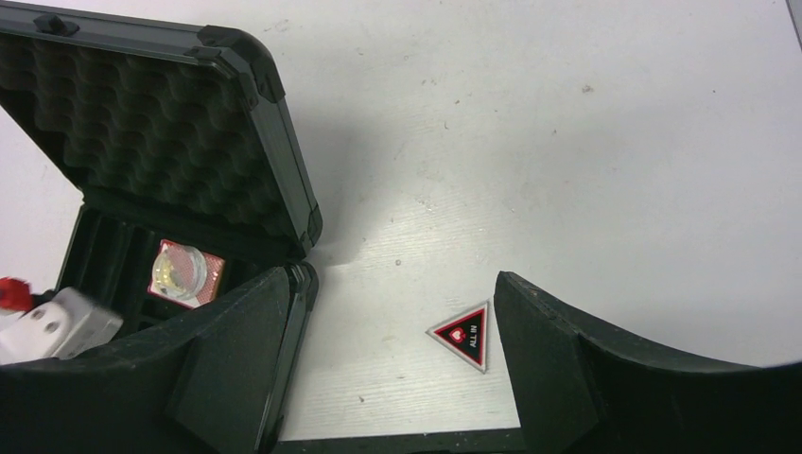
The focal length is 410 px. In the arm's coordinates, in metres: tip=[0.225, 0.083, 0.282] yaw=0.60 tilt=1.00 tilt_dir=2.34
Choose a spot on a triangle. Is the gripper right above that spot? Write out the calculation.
Triangle: pixel (458, 333)
Where the gripper would land: (465, 271)
Offset right in the image ~ -0.008 m
Offset up in the image ~ -0.061 m
Image right, in the arm's axes = (cos(yaw), sin(yaw)) = (cos(0.60), sin(0.60)) = (0.825, 0.565)
Image up, in the arm's axes = (-sin(yaw), cos(yaw)) = (-0.565, 0.825)
Move = offset right * image right + offset up * image up = -0.008 * (0.825, 0.565) + (-0.061) * (-0.565, 0.825) = (0.028, -0.055) m
Target = tip + move = (0.225, 0.083) + (0.028, -0.055) = (0.253, 0.028) m
Length of the move = sqrt(0.028**2 + (-0.055)**2) = 0.062 m
Lined up (within 0.02 m)? 0.062 >= 0.02, so no
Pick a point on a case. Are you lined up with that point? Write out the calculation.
Case: pixel (143, 99)
Where the gripper would land: (465, 271)
Offset right in the image ~ -0.249 m
Offset up in the image ~ 0.144 m
Image right, in the arm's axes = (cos(yaw), sin(yaw)) = (cos(0.60), sin(0.60)) = (0.825, 0.565)
Image up, in the arm's axes = (-sin(yaw), cos(yaw)) = (-0.565, 0.825)
Move = offset right * image right + offset up * image up = -0.249 * (0.825, 0.565) + 0.144 * (-0.565, 0.825) = (-0.287, -0.022) m
Target = tip + move = (0.225, 0.083) + (-0.287, -0.022) = (-0.062, 0.061) m
Length of the move = sqrt((-0.287)**2 + (-0.022)**2) = 0.288 m
Lined up (within 0.02 m)? 0.288 >= 0.02, so no
